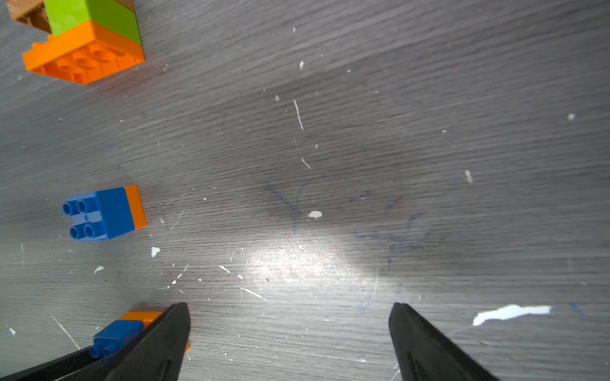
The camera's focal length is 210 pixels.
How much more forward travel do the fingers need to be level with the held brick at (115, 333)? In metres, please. 0.039m.
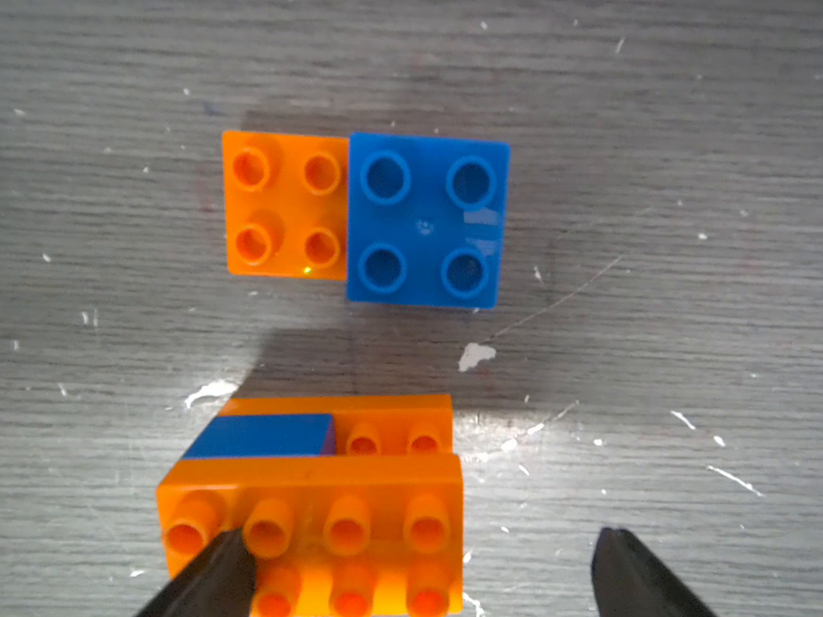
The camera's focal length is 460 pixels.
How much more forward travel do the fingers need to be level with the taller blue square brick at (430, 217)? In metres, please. 0.022m.
